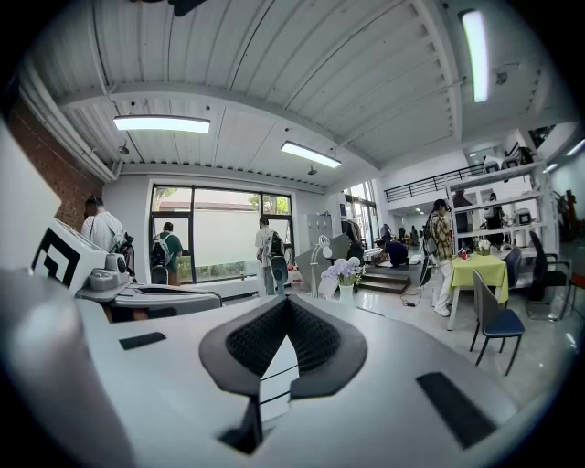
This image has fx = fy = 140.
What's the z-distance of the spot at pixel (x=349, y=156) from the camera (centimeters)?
Around 257.7 cm.
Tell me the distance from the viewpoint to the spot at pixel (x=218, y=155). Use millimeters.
Around 2266 mm.
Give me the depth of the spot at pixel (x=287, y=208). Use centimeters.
Around 390.1 cm.
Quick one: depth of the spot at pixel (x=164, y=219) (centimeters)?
Around 232.3 cm.
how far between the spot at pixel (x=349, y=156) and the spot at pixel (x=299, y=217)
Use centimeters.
Around 191.6 cm.
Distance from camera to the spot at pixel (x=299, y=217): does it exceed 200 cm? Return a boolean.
True
